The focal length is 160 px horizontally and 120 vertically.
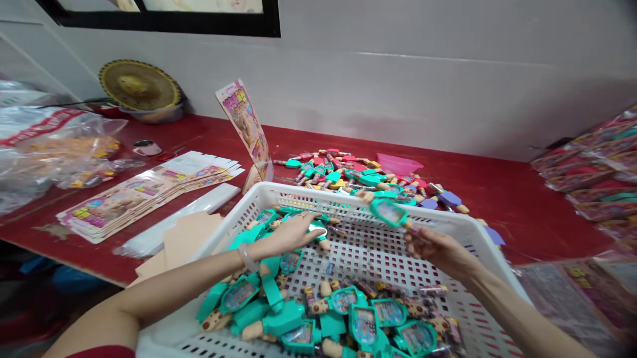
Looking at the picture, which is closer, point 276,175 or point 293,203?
point 293,203

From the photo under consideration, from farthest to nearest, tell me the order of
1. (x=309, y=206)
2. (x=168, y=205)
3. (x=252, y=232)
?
(x=168, y=205) → (x=309, y=206) → (x=252, y=232)

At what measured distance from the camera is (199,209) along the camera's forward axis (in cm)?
55.3

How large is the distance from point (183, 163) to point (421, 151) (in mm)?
1381

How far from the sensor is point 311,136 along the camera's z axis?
111.5cm

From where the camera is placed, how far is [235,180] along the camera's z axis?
0.710 meters

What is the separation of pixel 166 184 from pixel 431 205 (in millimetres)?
1100

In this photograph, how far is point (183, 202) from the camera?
61.3 cm

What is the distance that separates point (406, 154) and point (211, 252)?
111.2 centimetres

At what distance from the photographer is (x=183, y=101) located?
1.127m

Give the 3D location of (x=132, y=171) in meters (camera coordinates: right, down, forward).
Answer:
(-0.842, -0.052, 0.727)

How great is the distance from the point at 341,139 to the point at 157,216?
3.551 ft

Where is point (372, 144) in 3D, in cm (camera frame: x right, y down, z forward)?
(39.5, -31.0, 105.5)

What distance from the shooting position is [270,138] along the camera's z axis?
103.9 centimetres

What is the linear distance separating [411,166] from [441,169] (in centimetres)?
26.3

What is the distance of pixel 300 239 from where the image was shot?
0.311 m

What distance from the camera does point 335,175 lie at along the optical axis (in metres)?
0.669

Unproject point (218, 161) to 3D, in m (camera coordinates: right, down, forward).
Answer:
(-0.472, -0.120, 0.778)

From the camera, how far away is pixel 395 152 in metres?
1.000

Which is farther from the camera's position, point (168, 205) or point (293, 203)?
point (168, 205)

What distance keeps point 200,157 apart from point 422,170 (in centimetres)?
117.7

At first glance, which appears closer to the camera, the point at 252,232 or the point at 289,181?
the point at 252,232

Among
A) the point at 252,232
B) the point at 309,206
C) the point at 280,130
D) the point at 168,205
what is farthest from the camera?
the point at 280,130
